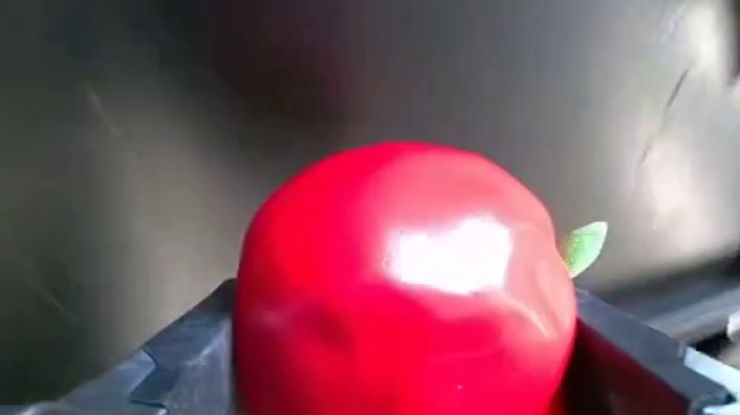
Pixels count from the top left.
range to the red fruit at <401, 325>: 7 cm
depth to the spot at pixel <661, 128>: 20 cm
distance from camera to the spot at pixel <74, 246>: 14 cm
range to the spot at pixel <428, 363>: 7 cm
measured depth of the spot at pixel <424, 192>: 8 cm
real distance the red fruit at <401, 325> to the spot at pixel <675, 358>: 4 cm
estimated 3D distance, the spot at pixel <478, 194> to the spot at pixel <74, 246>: 11 cm
